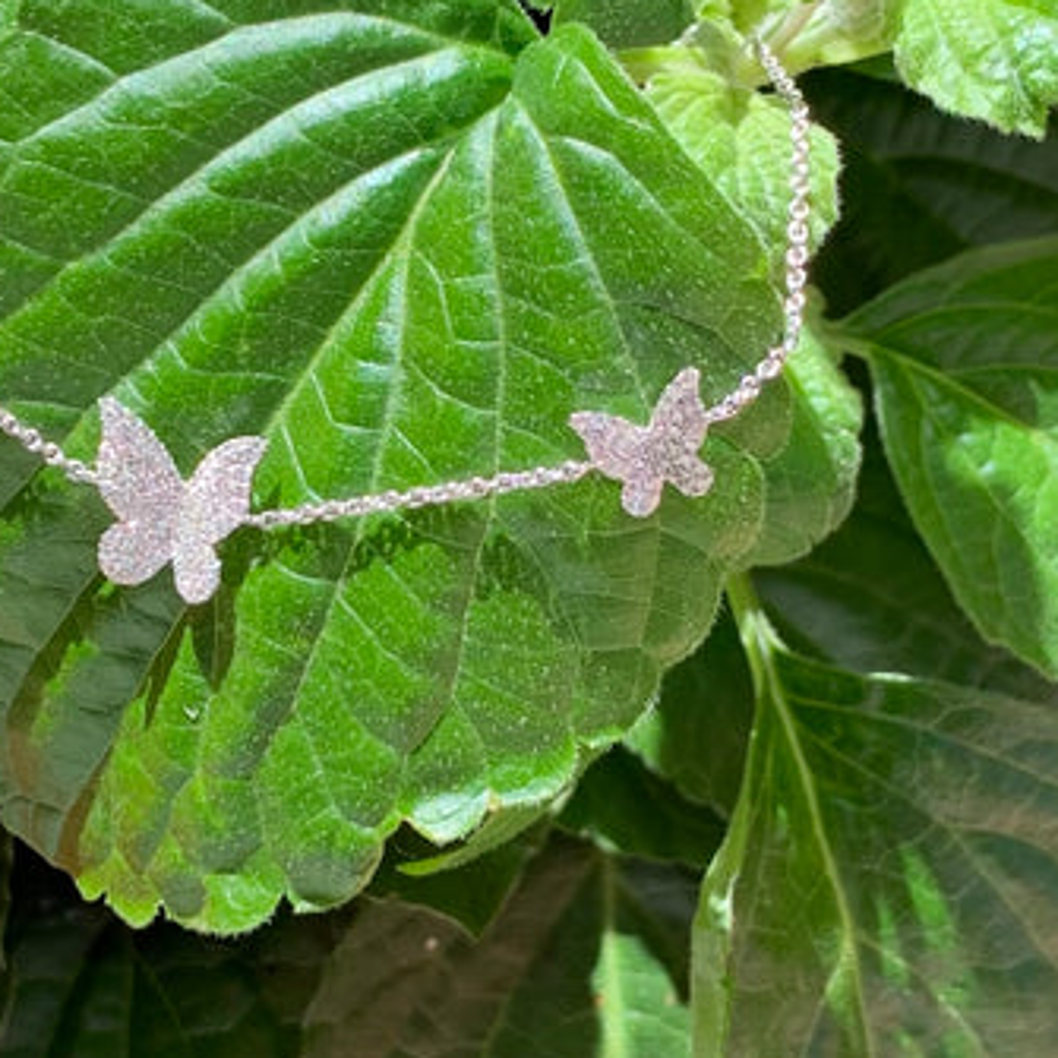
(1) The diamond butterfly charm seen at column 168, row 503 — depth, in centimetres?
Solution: 24.7
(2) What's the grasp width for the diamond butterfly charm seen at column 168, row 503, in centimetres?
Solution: 1.3
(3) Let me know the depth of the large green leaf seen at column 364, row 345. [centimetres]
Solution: 25.3
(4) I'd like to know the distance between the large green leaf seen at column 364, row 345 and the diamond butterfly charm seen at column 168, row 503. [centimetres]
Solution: 1.8
